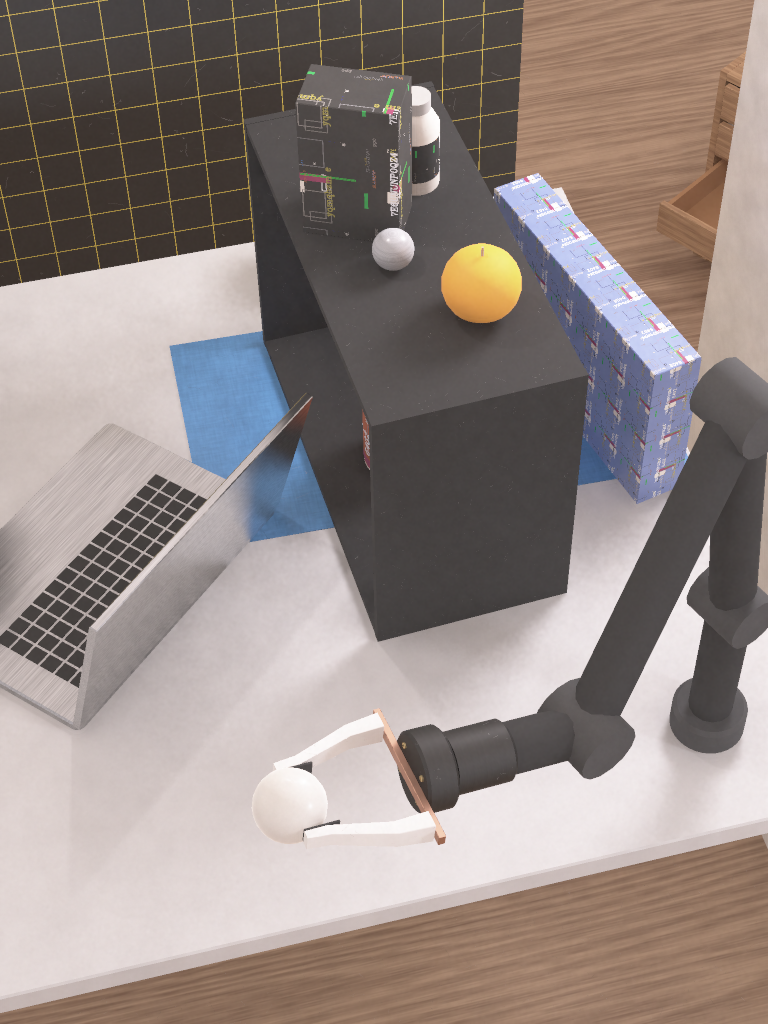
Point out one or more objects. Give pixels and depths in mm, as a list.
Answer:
- laptop (109,546): 1928 mm

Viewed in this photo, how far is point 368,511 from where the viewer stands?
6.427 ft

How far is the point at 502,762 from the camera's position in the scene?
141.5 centimetres

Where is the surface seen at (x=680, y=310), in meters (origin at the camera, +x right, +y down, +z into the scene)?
(0.562, -0.382, 3.502)

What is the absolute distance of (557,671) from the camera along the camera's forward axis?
1.835 m

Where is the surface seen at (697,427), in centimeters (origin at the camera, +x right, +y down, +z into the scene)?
(45.7, -12.3, 269.0)

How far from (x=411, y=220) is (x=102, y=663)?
0.518 m

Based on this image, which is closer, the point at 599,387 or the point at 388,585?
the point at 388,585

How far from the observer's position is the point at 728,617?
161.6 centimetres

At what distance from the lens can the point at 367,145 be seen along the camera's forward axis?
168.4cm

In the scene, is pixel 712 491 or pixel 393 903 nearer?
pixel 712 491

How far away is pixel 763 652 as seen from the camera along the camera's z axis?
72.67 inches

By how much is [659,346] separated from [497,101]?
0.734 meters

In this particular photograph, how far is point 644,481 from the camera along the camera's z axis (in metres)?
1.947

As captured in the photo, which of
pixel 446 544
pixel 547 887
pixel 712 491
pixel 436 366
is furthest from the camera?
pixel 547 887

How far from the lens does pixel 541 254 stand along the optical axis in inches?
77.15

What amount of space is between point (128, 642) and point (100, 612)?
137mm

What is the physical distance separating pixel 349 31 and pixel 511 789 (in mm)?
1051
